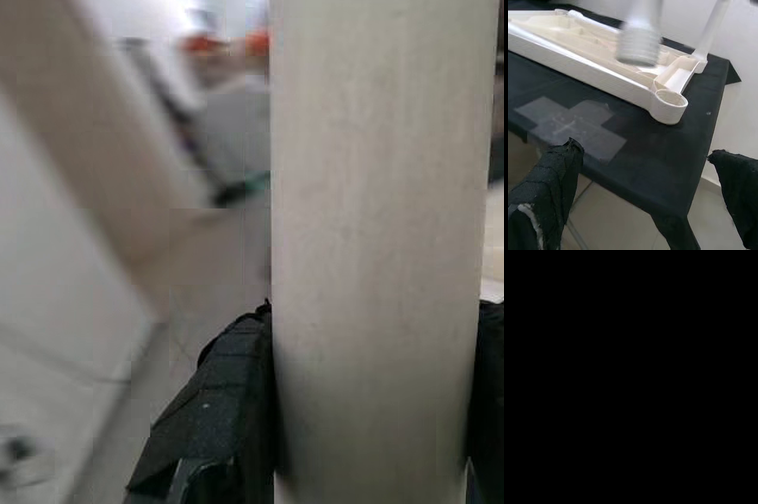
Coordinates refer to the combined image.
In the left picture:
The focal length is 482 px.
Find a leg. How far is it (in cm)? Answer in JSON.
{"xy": [383, 253], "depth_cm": 6.5}
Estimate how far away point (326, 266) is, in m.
0.07
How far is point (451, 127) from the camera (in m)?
0.07
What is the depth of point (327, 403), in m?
0.07
